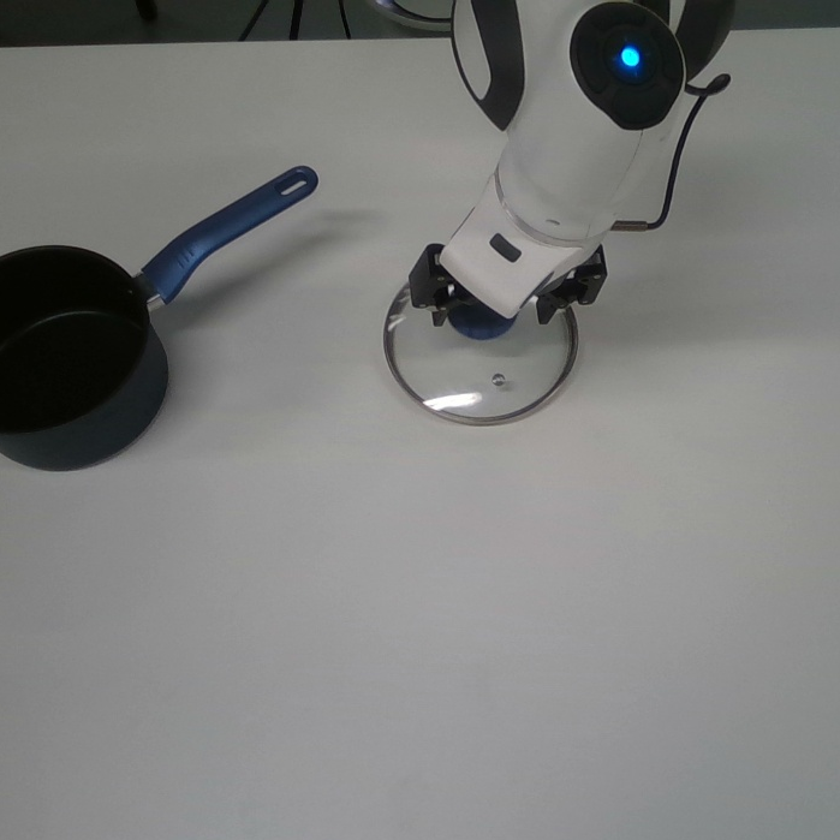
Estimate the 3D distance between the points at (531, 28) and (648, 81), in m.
0.08
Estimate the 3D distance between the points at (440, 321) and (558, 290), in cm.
10.2
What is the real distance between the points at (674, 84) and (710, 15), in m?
0.10
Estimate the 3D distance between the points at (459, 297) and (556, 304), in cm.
8.9
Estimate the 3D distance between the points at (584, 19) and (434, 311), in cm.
33.2
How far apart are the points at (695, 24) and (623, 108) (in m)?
0.13
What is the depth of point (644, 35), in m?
0.59
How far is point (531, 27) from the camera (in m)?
0.61
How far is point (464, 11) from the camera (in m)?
0.65
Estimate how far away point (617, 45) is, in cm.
58.3
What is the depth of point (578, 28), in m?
0.58
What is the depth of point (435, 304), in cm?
84.5
